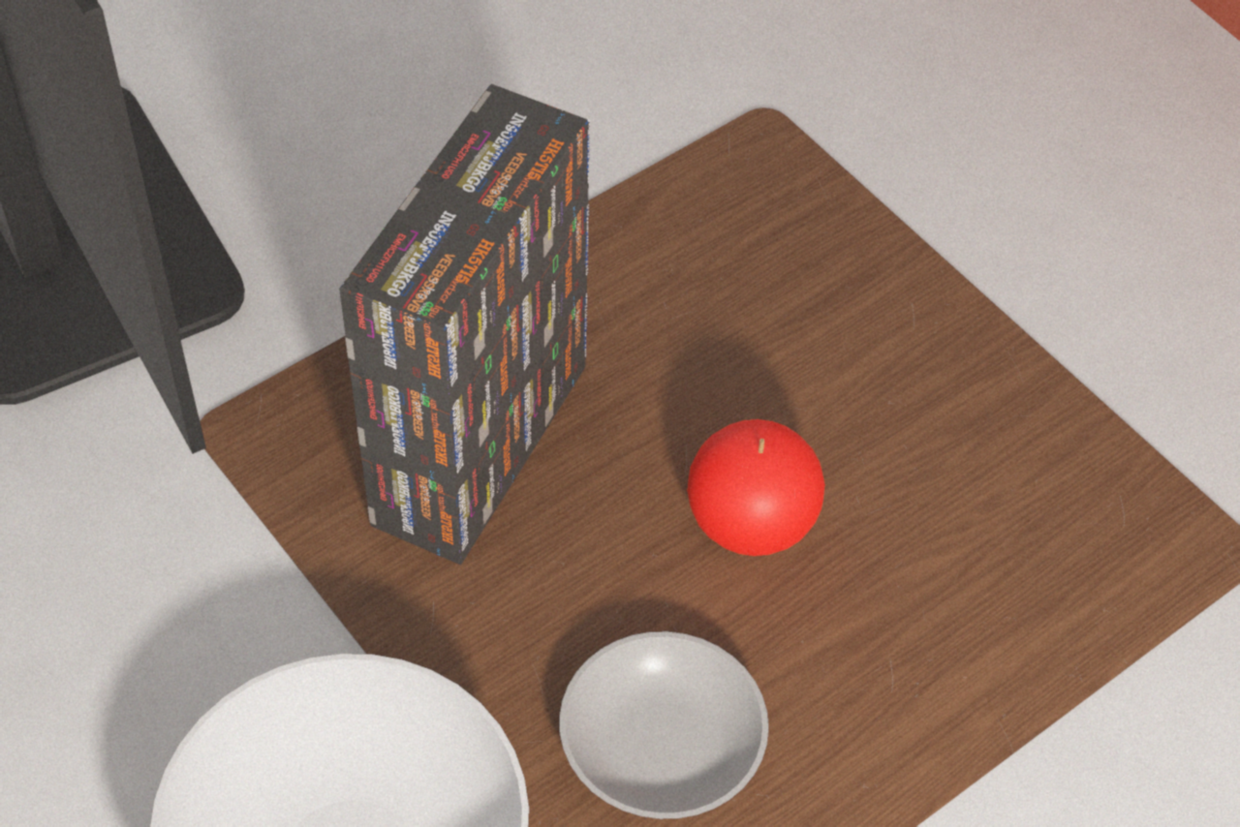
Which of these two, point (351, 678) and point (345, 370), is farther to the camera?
point (345, 370)

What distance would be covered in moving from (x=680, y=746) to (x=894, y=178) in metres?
0.433

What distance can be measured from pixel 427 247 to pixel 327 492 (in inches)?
8.69

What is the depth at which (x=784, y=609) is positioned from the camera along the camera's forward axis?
1.149 meters

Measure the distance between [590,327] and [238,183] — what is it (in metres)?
0.251

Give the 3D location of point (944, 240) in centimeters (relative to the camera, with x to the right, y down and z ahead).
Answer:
(20.3, -10.8, 131.3)

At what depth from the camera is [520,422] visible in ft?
3.816

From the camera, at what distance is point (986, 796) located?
1088mm

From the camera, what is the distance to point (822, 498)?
114.5 cm

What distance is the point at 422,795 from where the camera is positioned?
1.073 meters

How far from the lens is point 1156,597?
1.159m

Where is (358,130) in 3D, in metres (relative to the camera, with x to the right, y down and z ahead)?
(-0.169, -0.183, 1.357)

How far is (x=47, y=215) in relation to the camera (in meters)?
1.236

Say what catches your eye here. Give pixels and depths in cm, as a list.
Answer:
- box (470, 321): 102.1 cm

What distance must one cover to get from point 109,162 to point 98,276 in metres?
0.223

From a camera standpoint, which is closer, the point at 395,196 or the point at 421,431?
the point at 421,431

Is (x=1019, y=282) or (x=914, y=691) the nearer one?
(x=914, y=691)

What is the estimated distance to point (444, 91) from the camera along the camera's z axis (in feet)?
4.524
